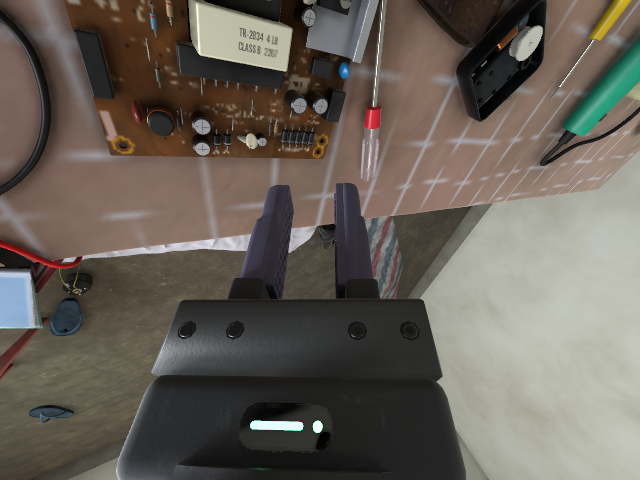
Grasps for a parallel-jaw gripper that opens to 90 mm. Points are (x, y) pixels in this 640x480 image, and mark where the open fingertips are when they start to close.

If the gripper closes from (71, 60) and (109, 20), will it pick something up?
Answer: No

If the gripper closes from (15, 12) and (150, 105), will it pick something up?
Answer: No

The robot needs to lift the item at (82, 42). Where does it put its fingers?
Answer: [[43, 54], [143, 69]]

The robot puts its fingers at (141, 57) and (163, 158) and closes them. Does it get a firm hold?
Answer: Yes

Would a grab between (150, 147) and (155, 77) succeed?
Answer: Yes

